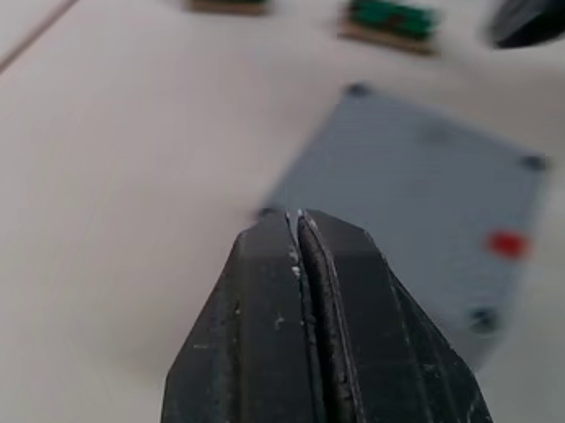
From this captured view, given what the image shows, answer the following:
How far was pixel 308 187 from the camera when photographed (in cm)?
18.8

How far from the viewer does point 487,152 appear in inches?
8.22

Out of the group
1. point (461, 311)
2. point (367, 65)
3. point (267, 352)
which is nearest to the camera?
point (267, 352)

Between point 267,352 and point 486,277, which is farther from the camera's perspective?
point 486,277

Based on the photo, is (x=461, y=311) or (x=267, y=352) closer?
(x=267, y=352)

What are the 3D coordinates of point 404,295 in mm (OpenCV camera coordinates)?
(14, 9, 75)

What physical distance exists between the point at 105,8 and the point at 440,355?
11.89 inches

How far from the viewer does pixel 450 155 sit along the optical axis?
205mm

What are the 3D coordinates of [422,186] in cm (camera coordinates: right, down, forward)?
(4.1, -0.8, 19.4)

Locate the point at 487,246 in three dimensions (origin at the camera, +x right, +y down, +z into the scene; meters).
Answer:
(0.056, 0.009, 0.182)

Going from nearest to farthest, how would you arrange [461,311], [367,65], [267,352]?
[267,352], [461,311], [367,65]

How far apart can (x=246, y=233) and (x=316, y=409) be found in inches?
1.11

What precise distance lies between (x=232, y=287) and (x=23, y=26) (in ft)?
0.911

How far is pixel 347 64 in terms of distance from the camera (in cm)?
31.9

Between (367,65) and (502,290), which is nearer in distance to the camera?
(502,290)

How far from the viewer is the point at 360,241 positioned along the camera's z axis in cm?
8.1

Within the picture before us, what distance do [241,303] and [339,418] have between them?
0.63 inches

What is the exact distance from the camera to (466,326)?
0.541 feet

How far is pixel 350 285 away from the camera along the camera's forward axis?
7.3 cm

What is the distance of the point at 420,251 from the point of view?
0.178 m

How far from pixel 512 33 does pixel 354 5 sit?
105 millimetres

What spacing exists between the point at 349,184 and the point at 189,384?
132mm

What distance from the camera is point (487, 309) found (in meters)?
0.168
